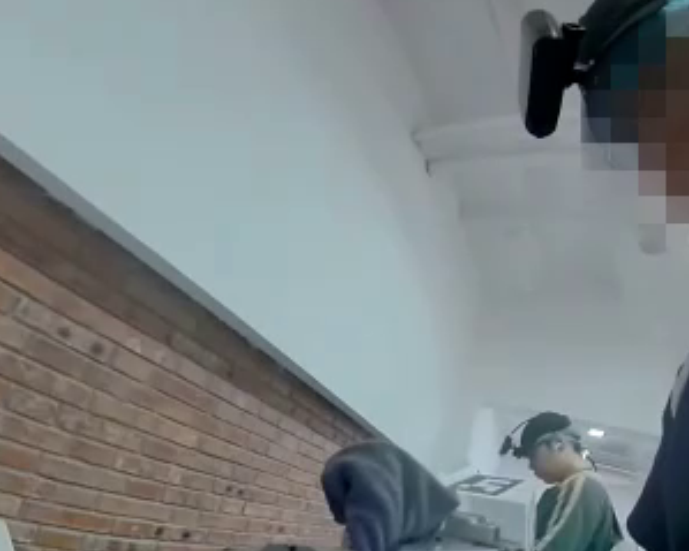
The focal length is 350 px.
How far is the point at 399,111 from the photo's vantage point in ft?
5.52

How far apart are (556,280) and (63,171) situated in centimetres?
302.3

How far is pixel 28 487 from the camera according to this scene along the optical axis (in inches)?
17.88

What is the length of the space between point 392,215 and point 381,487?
151.1 cm

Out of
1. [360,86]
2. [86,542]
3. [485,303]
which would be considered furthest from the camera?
[485,303]

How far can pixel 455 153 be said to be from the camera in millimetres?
1843

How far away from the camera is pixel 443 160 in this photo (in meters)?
1.91

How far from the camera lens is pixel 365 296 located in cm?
140.0

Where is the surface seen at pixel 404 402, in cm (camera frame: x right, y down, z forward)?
(34.0, 66.7, 179.0)

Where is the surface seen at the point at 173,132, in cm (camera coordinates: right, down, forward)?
(-35.3, -32.9, 71.4)

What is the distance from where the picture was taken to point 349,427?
1.60 metres

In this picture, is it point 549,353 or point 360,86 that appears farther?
point 549,353

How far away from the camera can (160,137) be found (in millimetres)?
687

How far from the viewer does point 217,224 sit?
0.81 metres

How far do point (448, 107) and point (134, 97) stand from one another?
1632mm

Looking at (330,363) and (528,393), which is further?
(528,393)

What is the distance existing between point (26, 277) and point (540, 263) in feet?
9.71

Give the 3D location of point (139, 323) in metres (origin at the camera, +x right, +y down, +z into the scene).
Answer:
(-0.496, 0.096, 0.751)

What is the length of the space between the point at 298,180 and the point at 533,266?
7.421 ft

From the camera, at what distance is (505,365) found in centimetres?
274.0

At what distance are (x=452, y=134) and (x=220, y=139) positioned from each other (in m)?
1.31

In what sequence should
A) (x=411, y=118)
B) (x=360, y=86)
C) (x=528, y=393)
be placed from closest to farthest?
(x=360, y=86), (x=411, y=118), (x=528, y=393)

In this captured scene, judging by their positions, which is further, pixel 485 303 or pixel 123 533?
pixel 485 303
